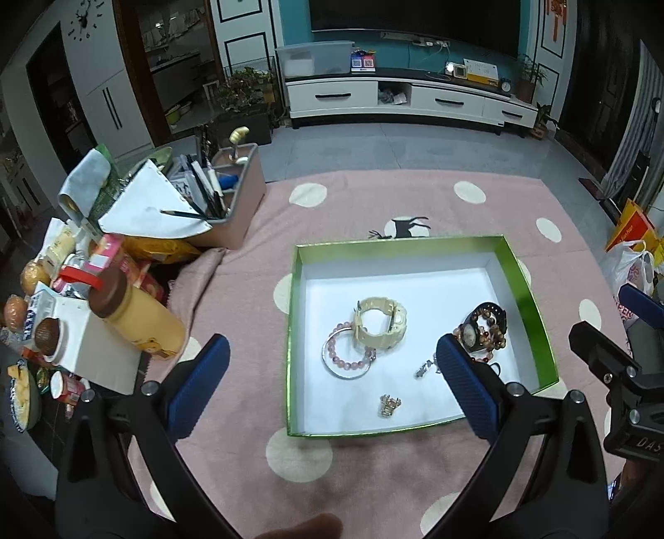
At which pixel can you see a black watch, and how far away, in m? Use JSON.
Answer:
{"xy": [484, 321], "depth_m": 0.291}

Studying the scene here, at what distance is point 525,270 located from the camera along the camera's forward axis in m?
0.332

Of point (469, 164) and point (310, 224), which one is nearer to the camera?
point (310, 224)

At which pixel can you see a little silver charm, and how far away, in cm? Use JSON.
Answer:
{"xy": [424, 369], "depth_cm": 26.2}

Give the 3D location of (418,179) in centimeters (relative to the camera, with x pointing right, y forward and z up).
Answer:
(17.4, 47.4, 16.7)

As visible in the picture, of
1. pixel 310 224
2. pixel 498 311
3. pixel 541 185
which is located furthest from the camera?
pixel 541 185

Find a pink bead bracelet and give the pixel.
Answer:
[349, 359]

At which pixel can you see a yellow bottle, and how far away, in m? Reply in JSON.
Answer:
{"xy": [137, 319], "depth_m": 0.225}

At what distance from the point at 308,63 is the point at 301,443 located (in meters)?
1.806

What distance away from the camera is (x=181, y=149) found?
175.1 centimetres

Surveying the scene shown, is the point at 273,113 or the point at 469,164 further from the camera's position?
the point at 273,113

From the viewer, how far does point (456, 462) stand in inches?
7.52

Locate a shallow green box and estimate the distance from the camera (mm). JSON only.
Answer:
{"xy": [532, 307], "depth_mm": 227}

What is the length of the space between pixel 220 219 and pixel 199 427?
28.5 centimetres

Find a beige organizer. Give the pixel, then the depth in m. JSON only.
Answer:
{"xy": [241, 195], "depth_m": 0.380}

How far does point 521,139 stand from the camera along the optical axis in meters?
1.590

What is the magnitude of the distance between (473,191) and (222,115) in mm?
1731

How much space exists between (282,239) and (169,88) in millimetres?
3139

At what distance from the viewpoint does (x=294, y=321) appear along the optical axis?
0.820ft

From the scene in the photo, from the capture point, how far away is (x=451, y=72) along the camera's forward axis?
4.621ft

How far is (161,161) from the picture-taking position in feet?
1.232

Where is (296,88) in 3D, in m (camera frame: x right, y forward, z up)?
(-0.229, 1.374, 1.135)

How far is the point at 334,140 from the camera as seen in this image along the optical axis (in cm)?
150.4
